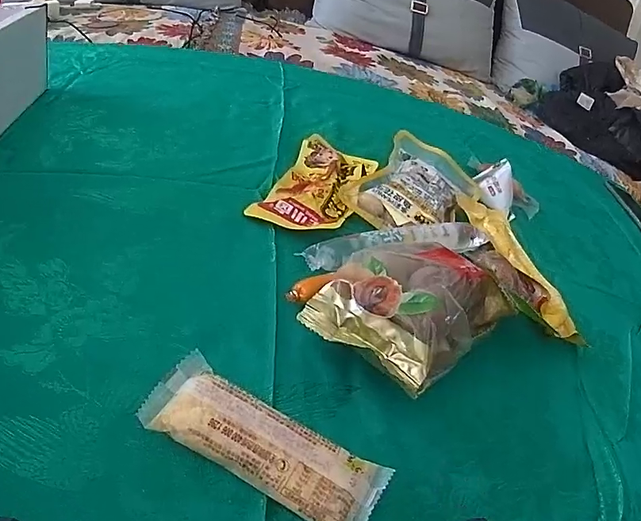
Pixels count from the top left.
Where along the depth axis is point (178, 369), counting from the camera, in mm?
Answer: I'd say 227 millimetres.
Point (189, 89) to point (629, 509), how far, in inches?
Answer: Roughly 21.8 inches in a straight line.
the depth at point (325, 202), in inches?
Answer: Maybe 14.4 inches.
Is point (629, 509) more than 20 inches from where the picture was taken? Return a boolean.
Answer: False
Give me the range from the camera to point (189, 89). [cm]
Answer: Depth: 51.4 centimetres.
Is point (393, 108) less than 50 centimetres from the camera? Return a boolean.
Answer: False
